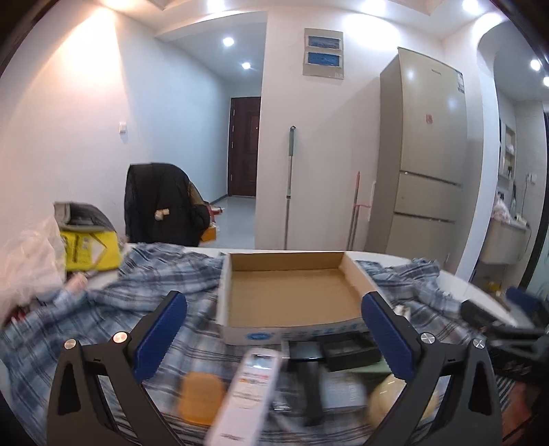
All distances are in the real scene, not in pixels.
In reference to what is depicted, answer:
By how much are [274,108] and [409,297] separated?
1.569 meters

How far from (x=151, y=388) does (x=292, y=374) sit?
6.50 inches

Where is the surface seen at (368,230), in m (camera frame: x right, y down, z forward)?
(0.772, -0.011, 1.612)

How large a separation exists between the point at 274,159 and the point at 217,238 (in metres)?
1.252

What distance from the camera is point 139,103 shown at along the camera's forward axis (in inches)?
58.89

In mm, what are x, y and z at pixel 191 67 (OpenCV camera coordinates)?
(-1168, -2338, 2143)

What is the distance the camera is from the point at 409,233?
110.9 cm

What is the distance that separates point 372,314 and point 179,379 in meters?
0.217

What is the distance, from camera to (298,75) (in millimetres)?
1310

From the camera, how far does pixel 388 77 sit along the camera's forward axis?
100.8 centimetres

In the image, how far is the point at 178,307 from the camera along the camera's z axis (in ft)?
0.303

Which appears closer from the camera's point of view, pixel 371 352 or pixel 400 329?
pixel 400 329

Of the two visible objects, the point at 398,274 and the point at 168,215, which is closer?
the point at 398,274

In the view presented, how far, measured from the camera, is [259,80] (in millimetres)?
3314

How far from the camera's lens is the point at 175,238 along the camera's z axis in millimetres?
1321

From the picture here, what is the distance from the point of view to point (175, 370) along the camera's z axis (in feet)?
0.601

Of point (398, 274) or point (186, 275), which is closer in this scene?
point (186, 275)

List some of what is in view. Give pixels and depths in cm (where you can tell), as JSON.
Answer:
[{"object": "black block", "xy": [350, 350]}, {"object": "orange case", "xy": [202, 395], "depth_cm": 15.4}, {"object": "empty cardboard box", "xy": [292, 295], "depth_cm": 34.6}, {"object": "white remote", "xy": [247, 388], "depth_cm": 16.9}]
